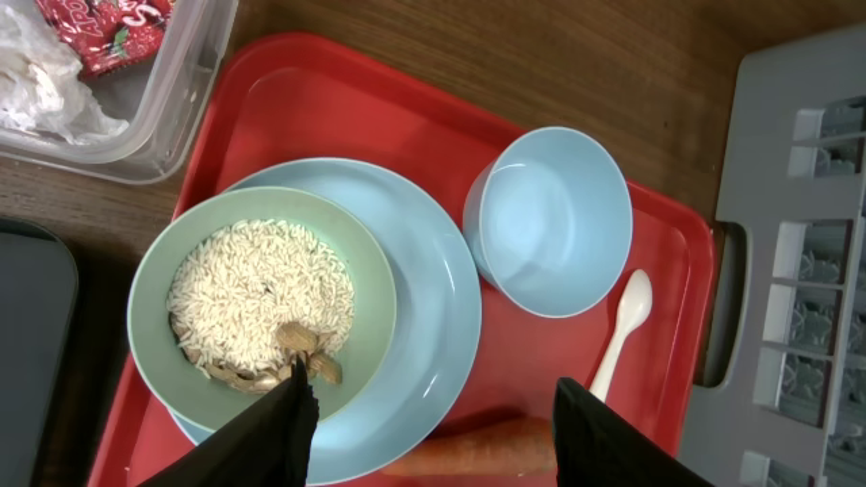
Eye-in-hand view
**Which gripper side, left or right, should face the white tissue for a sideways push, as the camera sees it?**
left

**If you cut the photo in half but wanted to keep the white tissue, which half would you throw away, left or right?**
right

